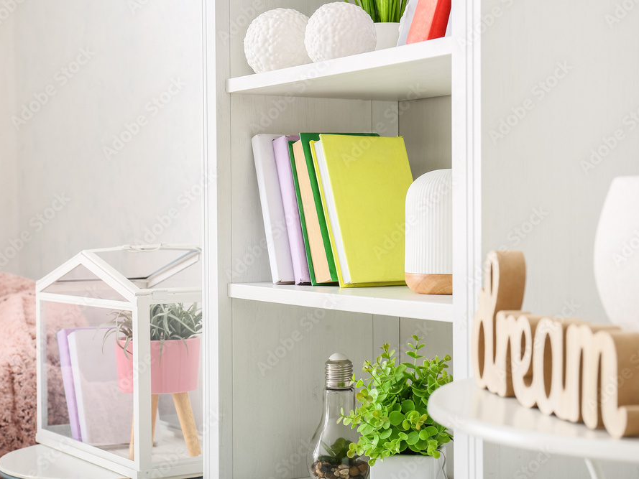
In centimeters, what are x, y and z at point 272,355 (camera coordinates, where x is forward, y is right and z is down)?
(132, -9, 21)

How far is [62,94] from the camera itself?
2.59 metres

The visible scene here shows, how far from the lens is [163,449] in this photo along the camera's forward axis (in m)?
1.52

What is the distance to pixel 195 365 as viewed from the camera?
158cm

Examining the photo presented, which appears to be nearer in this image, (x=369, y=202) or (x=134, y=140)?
(x=369, y=202)

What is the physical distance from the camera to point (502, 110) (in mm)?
817

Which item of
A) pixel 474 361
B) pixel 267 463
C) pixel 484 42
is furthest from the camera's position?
pixel 267 463

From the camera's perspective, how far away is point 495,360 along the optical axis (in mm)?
638

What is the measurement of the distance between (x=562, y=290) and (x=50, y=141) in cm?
222

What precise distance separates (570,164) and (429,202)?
215 mm

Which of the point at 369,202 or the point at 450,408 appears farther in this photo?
the point at 369,202

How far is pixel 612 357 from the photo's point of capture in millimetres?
512

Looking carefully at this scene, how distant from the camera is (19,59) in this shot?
8.91 ft

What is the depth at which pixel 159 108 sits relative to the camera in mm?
2237

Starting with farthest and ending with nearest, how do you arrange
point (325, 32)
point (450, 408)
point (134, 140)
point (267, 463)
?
point (134, 140) > point (267, 463) > point (325, 32) > point (450, 408)

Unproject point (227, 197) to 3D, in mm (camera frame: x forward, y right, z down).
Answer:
(1273, -164, -76)

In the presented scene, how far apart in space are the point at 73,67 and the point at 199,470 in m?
1.62

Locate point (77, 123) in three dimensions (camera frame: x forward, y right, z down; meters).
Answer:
(2.54, -0.86, -0.41)

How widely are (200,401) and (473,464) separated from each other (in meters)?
1.08

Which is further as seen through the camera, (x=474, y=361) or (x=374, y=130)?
(x=374, y=130)

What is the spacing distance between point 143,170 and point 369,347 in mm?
1186

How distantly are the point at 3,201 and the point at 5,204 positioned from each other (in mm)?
13

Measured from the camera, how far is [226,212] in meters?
1.27
